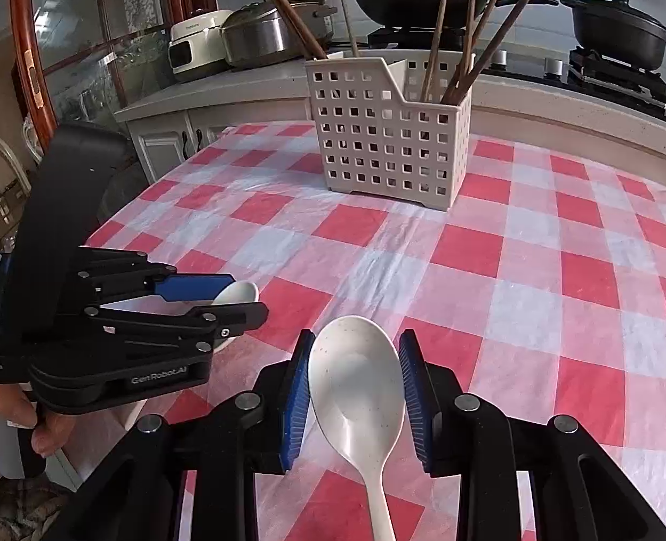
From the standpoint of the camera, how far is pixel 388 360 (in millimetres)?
135

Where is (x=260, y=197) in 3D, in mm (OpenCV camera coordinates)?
(-87, -86, 380)

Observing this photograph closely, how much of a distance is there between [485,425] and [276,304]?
7.86 inches

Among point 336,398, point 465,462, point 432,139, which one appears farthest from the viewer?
point 432,139

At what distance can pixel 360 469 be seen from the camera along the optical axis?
10.9 cm

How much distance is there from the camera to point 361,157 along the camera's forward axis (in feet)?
1.03

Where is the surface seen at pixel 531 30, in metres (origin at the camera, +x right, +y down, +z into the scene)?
(0.565, -0.701, 0.633)

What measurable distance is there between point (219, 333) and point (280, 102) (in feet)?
1.79

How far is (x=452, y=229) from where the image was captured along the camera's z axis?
28.5cm

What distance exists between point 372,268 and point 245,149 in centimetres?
37.3

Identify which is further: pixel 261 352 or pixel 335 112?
pixel 335 112

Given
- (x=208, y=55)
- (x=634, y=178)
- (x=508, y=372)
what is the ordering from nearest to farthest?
(x=508, y=372)
(x=634, y=178)
(x=208, y=55)

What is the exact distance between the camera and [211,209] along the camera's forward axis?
0.38 m

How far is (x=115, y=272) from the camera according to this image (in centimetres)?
16.6

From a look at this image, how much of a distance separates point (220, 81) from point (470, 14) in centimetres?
66.3

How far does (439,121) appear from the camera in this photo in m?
0.25

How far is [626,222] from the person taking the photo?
10.08 inches

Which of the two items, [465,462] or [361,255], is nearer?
[465,462]

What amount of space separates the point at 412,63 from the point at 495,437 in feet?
1.12

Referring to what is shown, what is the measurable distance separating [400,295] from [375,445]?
138 mm

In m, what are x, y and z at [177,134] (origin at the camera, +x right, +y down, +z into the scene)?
(-0.442, -0.374, 0.794)

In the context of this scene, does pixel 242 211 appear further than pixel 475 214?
Yes

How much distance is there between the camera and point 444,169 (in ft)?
0.91
